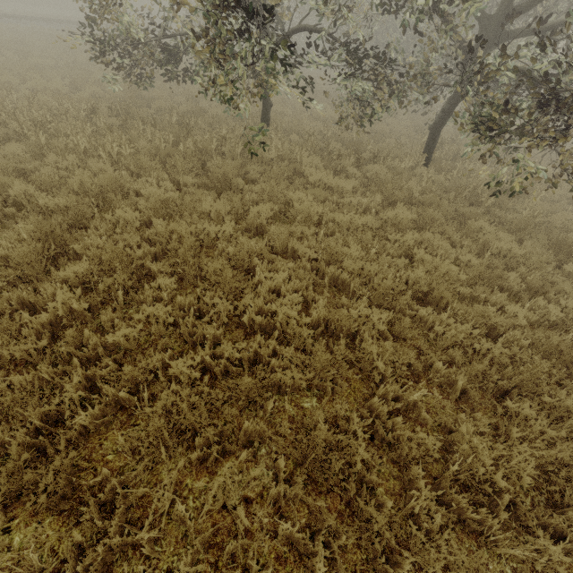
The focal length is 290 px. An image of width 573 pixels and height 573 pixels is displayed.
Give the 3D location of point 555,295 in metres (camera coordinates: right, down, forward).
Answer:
(5.39, 0.19, 5.74)

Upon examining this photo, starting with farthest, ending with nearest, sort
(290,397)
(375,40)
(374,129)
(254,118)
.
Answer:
(375,40)
(374,129)
(254,118)
(290,397)

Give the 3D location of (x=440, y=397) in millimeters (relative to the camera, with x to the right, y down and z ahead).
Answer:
(2021, 1456, 3771)

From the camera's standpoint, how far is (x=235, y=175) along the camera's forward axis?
290 inches

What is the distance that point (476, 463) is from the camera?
9.67 feet

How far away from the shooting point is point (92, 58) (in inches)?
332

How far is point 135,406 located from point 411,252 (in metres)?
5.65

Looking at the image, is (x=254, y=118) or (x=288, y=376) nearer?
(x=288, y=376)

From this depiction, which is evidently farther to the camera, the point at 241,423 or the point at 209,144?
the point at 209,144

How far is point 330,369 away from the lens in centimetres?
356

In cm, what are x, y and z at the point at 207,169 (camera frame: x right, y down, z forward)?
(-223, -329, 807)

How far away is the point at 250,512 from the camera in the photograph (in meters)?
2.74

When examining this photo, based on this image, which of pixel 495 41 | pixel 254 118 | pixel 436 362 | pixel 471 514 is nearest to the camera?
pixel 471 514

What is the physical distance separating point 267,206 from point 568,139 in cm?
580

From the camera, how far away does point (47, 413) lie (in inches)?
116

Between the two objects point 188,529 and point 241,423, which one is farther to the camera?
point 241,423

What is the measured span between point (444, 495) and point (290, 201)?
607 centimetres

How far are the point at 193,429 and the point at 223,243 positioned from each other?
327 centimetres

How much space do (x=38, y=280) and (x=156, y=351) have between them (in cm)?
257

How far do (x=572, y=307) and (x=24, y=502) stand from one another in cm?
813

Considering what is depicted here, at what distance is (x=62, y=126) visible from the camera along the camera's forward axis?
7.89m

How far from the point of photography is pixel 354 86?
7727 mm

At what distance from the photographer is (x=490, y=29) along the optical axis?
311 inches
